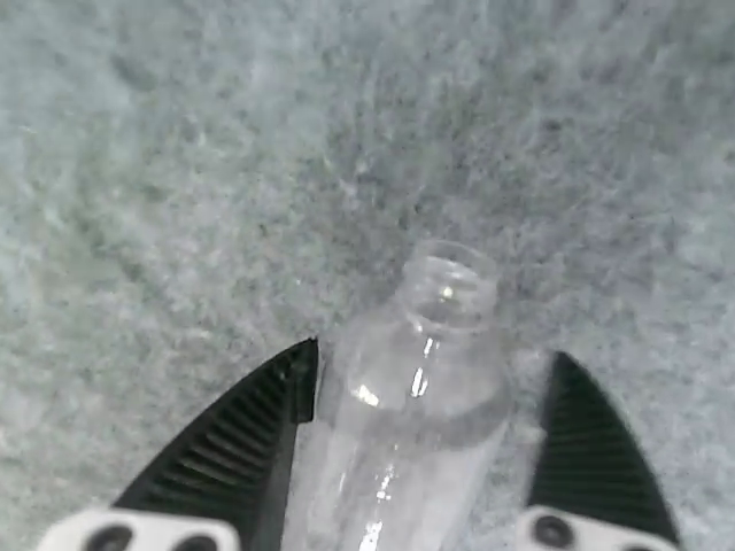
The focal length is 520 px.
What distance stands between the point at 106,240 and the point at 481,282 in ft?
0.31

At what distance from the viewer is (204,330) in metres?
0.14

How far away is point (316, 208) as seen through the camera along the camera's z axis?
12.3 centimetres

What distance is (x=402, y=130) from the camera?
11.5 cm

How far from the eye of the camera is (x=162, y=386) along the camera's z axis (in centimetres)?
14.5

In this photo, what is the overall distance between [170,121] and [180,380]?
0.231ft

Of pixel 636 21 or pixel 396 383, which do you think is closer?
pixel 636 21

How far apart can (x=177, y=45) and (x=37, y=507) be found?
15.3 centimetres

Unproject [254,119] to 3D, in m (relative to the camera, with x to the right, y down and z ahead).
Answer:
(-0.027, -0.035, 0.115)

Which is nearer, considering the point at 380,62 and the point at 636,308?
the point at 380,62

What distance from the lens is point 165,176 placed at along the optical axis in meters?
0.12

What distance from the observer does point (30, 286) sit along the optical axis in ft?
0.44

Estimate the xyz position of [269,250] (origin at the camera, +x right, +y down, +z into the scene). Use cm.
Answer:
(-2.7, -0.6, 12.8)

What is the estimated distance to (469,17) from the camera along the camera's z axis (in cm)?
10.5

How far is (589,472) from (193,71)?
0.363ft

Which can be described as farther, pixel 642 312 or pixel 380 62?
pixel 642 312

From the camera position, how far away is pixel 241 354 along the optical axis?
0.14 metres

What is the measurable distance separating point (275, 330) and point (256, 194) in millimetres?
37

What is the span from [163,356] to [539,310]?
10.1 cm

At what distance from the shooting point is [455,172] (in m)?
0.12

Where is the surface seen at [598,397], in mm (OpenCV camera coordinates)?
(46, 25, 109)
